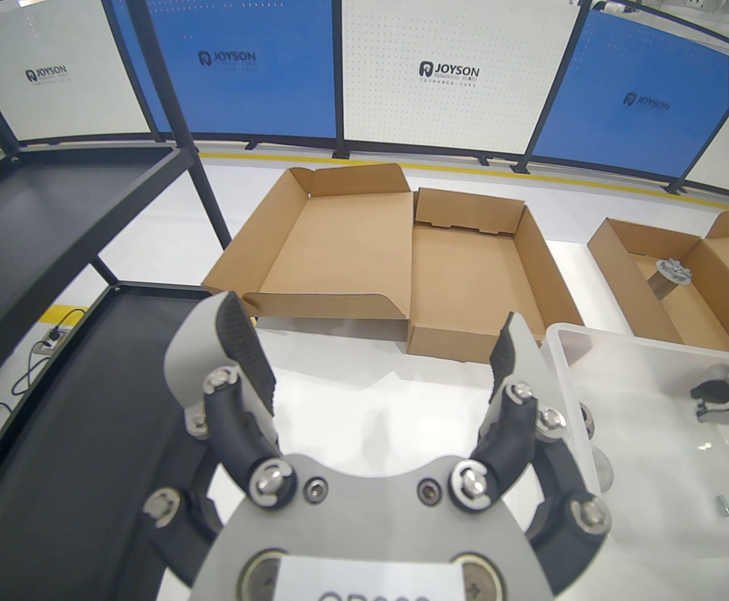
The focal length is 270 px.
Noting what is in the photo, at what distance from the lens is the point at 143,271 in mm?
1171

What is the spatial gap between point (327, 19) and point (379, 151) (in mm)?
847

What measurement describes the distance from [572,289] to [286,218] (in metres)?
0.506

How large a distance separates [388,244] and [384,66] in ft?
6.174

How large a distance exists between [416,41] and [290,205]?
5.933ft

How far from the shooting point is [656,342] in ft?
0.916

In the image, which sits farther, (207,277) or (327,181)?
(327,181)

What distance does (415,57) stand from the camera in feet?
5.307

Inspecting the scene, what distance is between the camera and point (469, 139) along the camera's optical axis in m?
2.015

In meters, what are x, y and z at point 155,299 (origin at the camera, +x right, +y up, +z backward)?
(-0.533, 0.007, -0.685)

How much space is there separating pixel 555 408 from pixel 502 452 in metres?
0.027

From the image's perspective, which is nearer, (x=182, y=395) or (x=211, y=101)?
(x=182, y=395)

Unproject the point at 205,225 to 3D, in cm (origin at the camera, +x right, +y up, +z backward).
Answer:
(-81.9, 40.3, -140.5)

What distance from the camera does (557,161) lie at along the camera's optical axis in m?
2.052

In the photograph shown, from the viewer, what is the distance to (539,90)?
1684mm

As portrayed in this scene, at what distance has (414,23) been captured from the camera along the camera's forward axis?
1477 mm

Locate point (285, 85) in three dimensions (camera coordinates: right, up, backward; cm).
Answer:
(-49.5, 141.6, -171.6)

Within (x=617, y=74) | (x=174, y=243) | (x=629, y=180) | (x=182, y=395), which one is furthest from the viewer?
(x=629, y=180)

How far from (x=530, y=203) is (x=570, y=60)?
889mm

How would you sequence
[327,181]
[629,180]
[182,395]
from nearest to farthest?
[182,395] < [327,181] < [629,180]

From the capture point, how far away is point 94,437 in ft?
1.456

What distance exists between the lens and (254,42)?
5.015ft

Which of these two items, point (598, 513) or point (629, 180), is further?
point (629, 180)
